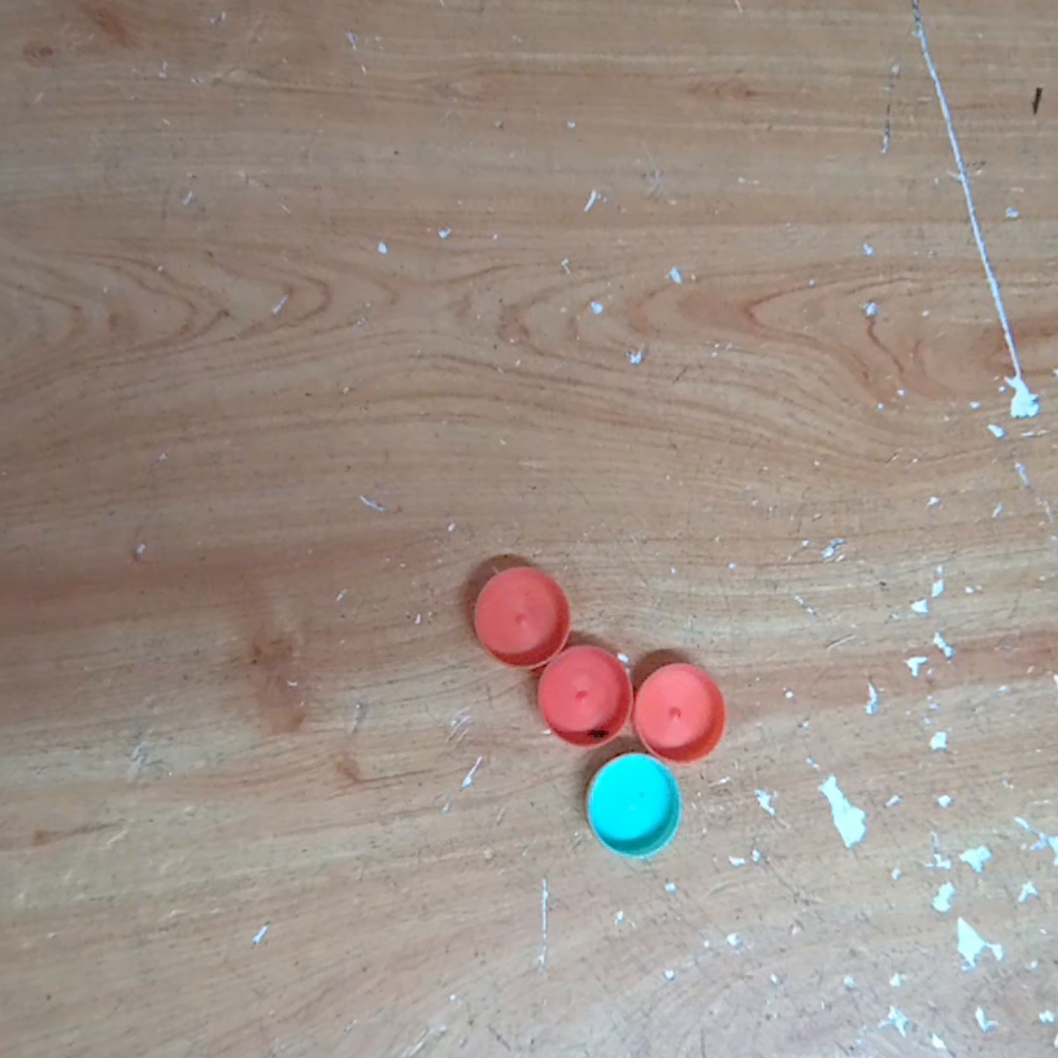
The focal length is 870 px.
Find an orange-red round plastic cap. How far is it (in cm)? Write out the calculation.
Pixel: (518, 614)
Endpoints: (487, 582), (557, 653)
Span in the image = sqrt((557 - 487)**2 + (653 - 582)**2) = 100 px
Real span ~ 2.7 cm
Depth = focal length * real span / span in the image = 870 * 2.7 / 100 = 23.5 cm
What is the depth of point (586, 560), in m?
0.254
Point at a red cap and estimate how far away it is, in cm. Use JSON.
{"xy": [587, 696], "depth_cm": 24.6}
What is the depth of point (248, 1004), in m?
0.226
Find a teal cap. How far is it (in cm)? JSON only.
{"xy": [630, 804], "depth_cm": 24.5}
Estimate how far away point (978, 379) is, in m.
0.283
